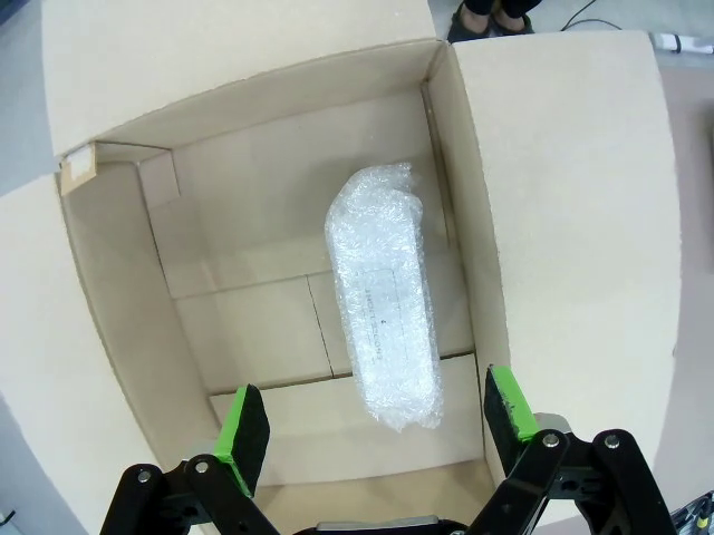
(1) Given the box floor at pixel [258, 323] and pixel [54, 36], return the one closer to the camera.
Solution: pixel [54, 36]
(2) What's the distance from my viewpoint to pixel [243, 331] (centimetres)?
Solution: 33.7 cm
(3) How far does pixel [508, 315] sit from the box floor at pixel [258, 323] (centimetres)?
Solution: 20.8 cm
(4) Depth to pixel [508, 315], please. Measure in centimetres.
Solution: 21.1 cm
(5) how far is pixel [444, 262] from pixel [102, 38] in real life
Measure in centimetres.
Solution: 29.1 cm
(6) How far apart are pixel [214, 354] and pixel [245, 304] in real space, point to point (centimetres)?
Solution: 6.1 cm
